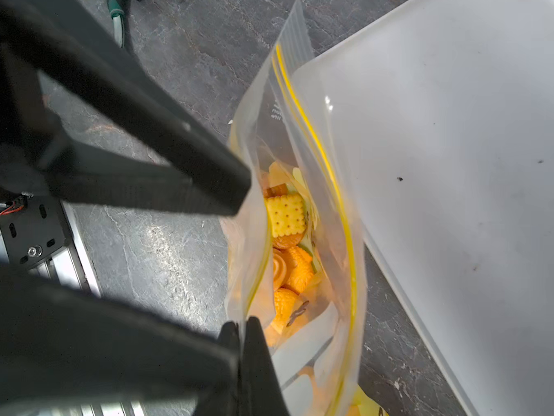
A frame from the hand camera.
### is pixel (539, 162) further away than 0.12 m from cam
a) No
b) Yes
b)

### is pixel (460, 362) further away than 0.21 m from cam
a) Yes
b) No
a)

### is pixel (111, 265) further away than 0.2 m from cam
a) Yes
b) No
a)

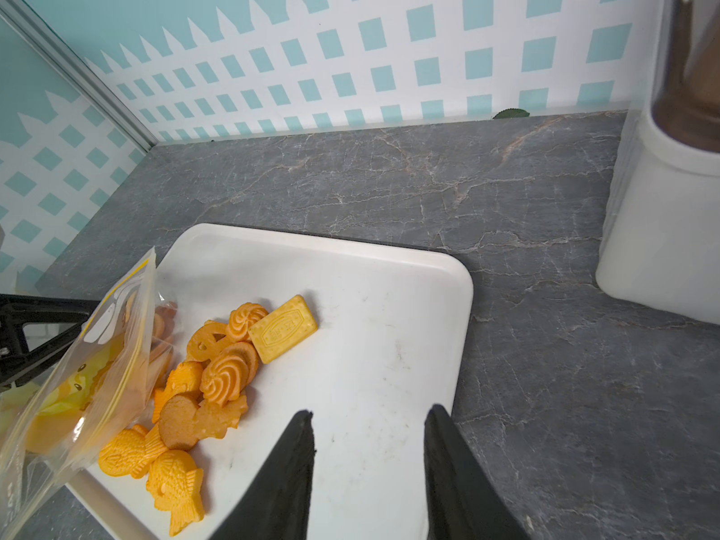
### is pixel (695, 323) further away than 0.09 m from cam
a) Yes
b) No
a)

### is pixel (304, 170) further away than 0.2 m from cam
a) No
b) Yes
b)

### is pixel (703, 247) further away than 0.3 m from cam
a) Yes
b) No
b)

